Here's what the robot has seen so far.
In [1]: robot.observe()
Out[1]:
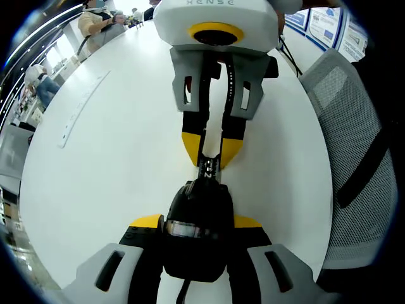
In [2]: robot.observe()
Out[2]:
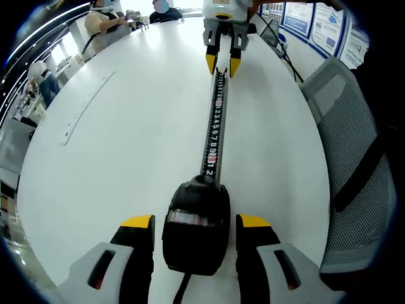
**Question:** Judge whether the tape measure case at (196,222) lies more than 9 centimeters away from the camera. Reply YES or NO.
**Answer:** NO

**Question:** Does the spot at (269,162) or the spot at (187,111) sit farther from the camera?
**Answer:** spot at (187,111)

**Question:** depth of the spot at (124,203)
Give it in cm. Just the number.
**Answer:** 16.1

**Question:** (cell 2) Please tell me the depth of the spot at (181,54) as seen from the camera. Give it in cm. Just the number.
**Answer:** 34.3

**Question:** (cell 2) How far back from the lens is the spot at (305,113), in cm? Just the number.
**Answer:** 21.8

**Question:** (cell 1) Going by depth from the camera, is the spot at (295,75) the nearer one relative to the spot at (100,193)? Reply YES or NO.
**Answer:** NO

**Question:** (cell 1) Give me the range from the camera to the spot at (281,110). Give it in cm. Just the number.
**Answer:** 20.3

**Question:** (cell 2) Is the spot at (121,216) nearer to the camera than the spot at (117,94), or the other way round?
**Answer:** spot at (121,216)

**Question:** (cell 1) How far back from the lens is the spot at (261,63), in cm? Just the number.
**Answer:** 8.3

